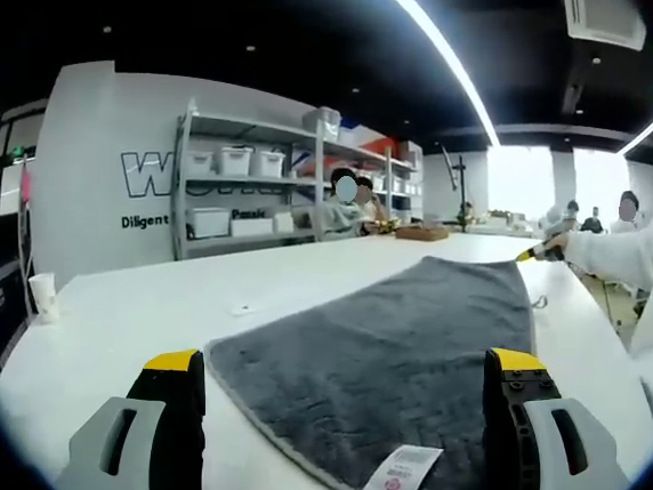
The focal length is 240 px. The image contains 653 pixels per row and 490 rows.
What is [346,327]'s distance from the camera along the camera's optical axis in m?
0.312

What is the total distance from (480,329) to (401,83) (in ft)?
11.958

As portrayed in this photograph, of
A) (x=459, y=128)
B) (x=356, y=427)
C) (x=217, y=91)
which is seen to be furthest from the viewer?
(x=459, y=128)

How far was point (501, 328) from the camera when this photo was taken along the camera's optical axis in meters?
0.254

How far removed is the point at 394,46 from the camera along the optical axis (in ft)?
6.509

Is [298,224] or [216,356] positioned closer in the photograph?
[216,356]

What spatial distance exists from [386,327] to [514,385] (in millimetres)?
250

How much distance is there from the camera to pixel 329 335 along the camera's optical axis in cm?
29.1

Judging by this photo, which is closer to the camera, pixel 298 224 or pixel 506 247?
pixel 506 247

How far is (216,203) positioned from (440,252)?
2363mm

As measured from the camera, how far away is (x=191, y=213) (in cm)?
199.9

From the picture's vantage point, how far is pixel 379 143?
15.434 ft

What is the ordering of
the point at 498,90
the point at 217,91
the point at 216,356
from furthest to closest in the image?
1. the point at 498,90
2. the point at 217,91
3. the point at 216,356

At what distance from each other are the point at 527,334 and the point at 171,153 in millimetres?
2831

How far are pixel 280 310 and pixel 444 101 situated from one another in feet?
14.258

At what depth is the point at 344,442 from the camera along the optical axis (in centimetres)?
12.5

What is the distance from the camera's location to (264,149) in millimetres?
2826

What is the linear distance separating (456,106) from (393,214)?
7.930 ft

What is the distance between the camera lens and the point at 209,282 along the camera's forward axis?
542 millimetres

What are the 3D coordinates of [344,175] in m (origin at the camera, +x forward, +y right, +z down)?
(2.018, 0.147, -0.597)

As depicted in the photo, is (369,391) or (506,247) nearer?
(369,391)

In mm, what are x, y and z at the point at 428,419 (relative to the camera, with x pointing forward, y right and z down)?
(136, 75, 133)

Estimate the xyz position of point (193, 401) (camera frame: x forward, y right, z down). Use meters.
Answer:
(0.070, -0.054, 0.061)
